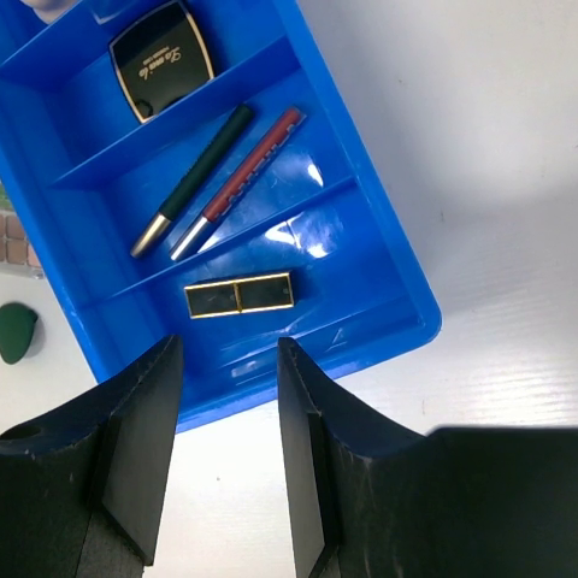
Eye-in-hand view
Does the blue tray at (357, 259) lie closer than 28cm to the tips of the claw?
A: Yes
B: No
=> A
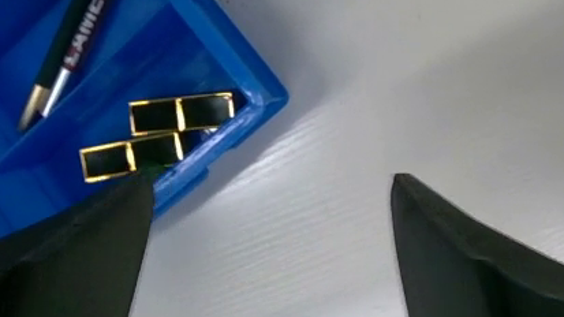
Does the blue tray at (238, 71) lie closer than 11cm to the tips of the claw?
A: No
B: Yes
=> A
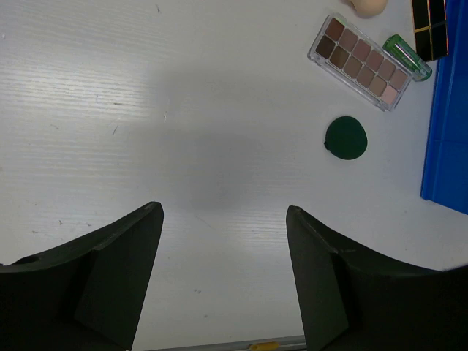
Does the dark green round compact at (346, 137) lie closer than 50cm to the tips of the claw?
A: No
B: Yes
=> B
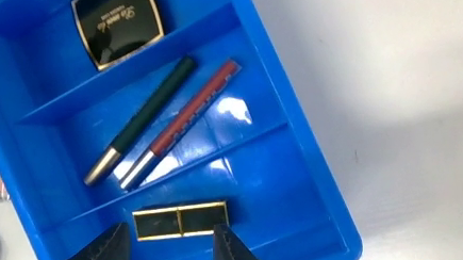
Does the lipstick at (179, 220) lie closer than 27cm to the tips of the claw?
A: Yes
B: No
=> A
